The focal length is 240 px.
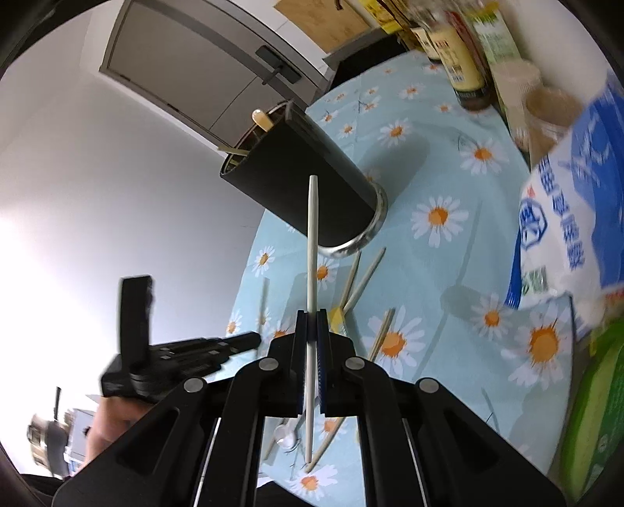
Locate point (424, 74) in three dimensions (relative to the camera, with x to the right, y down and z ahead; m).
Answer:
(0.231, -0.368, 0.331)

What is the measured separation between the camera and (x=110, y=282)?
0.962m

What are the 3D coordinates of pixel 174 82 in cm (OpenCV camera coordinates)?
(-84.7, -110.3, 101.1)

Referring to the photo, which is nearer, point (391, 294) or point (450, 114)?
point (391, 294)

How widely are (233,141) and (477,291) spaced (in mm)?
1713

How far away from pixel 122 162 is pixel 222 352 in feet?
4.977

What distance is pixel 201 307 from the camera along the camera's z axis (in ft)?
4.479

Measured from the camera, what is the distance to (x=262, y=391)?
0.226 ft

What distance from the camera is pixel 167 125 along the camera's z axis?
4.180 ft

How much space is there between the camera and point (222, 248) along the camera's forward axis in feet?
5.037

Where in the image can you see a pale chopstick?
(312,242)

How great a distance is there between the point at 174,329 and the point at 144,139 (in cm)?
123.9

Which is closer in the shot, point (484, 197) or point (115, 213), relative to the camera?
point (484, 197)

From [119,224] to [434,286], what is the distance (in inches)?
58.04

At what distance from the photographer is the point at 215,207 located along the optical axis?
5.022ft

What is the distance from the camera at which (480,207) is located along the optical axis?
184 millimetres

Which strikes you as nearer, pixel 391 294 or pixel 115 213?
pixel 391 294

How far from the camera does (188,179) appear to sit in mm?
1395
